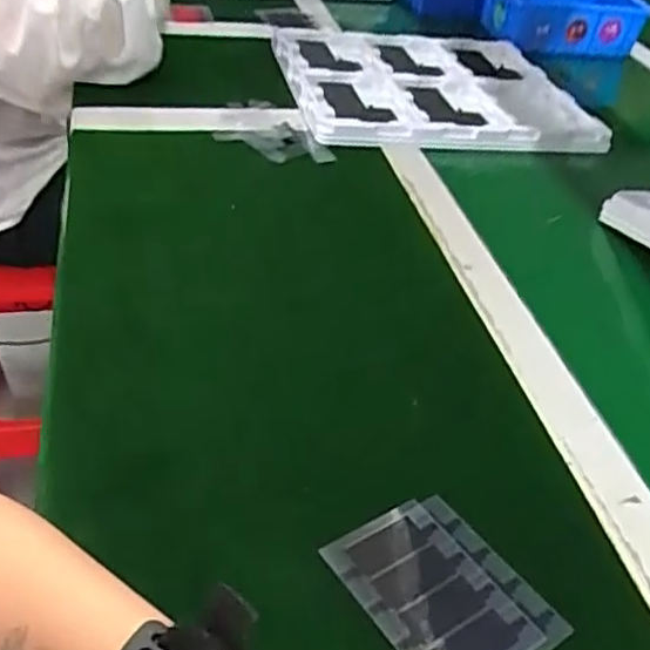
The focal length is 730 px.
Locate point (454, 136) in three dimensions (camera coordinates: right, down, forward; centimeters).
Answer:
(13.1, -19.1, 77.7)

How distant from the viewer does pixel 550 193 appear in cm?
71.8

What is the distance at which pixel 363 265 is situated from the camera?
0.670 m

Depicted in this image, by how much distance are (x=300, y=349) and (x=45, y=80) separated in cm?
43.8

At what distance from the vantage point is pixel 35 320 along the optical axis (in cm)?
150.7

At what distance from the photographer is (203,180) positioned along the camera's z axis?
2.415 feet

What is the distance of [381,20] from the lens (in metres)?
1.358

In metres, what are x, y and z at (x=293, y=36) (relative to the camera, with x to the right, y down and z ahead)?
(-0.043, -0.382, 1.003)

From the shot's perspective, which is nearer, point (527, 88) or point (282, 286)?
point (282, 286)

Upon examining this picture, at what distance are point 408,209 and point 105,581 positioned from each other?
0.463m

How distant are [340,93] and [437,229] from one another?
290mm

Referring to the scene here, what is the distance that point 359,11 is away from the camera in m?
1.352

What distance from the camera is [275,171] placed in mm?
728

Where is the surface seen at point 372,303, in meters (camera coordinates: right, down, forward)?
(0.044, -0.020, 0.700)

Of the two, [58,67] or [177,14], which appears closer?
[58,67]

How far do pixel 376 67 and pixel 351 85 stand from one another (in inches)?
2.74

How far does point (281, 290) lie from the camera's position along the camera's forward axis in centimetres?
67.6

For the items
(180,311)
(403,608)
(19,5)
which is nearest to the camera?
(403,608)

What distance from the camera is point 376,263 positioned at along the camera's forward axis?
0.669 m

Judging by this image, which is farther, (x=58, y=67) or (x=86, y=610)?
(x=58, y=67)

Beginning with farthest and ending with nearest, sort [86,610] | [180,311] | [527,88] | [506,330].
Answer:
[527,88]
[180,311]
[506,330]
[86,610]

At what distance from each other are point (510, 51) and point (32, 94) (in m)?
0.628

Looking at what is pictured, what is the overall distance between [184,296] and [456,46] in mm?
593
